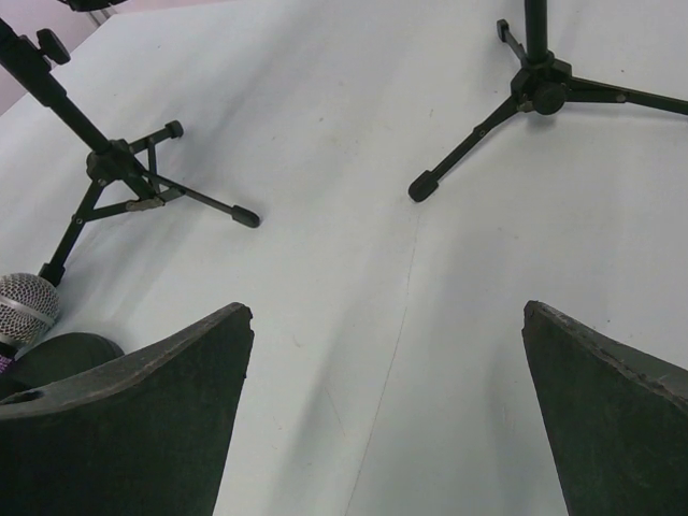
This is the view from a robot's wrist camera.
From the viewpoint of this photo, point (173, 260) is 38.6 cm away.
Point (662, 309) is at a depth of 23.1 cm.
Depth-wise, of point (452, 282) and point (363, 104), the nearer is point (452, 282).
